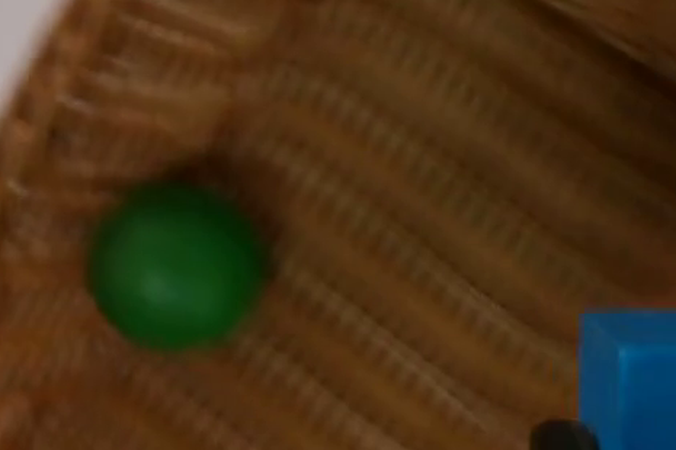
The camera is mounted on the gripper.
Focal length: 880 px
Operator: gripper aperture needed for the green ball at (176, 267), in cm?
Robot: I'd estimate 4.1 cm.
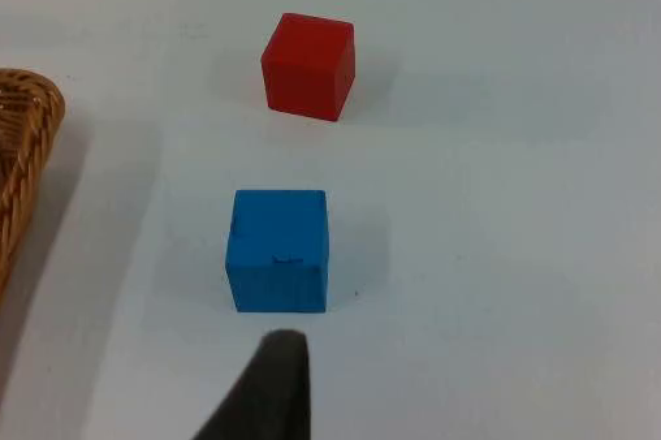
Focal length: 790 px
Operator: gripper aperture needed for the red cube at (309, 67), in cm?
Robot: I'd estimate 6.5 cm.
